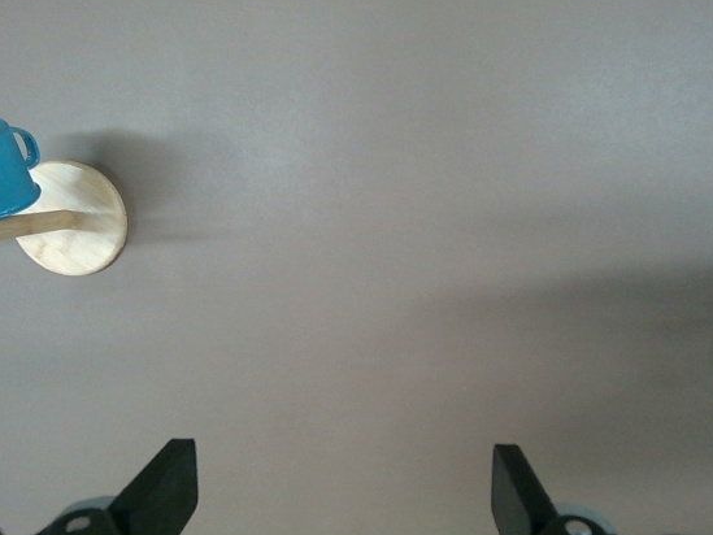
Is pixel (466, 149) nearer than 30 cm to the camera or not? no
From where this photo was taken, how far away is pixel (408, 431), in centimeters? approximately 62.1 cm
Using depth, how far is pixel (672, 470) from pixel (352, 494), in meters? approximately 0.408 m
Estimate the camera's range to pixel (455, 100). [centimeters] approximately 54.6 cm
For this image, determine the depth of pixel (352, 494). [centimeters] approximately 64.2 cm
